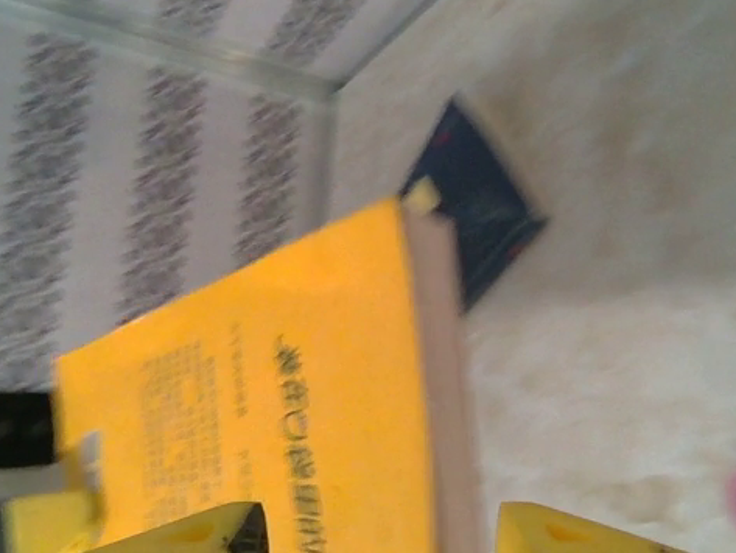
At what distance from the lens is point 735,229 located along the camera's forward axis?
29.7cm

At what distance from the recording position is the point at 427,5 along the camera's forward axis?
2.093 ft

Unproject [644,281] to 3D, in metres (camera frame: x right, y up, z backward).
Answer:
(0.156, -0.003, -0.342)

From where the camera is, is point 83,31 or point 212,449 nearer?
point 212,449

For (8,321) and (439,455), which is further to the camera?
(8,321)

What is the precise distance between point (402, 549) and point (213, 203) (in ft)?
2.342

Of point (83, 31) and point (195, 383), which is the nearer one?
point (195, 383)

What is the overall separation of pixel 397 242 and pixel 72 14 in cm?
74.7

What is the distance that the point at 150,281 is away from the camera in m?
0.763

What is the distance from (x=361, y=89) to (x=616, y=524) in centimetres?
59.0

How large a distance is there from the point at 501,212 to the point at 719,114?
164 millimetres

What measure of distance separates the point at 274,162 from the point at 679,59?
1.945ft

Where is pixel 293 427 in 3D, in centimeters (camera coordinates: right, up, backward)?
(-2.2, -4.4, -17.7)

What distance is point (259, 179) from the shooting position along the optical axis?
2.751 feet

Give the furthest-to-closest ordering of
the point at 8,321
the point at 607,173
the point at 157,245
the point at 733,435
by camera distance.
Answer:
the point at 157,245, the point at 8,321, the point at 607,173, the point at 733,435

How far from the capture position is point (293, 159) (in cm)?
86.3

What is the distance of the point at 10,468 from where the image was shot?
1.011 ft

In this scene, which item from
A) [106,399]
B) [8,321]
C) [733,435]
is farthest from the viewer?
[8,321]

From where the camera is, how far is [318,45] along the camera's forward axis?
786 mm

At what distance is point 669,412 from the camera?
1.033ft

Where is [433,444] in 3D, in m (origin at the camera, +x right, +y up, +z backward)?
(0.016, -0.040, -0.146)

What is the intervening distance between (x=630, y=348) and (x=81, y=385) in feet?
0.938

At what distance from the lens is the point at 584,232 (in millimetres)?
389
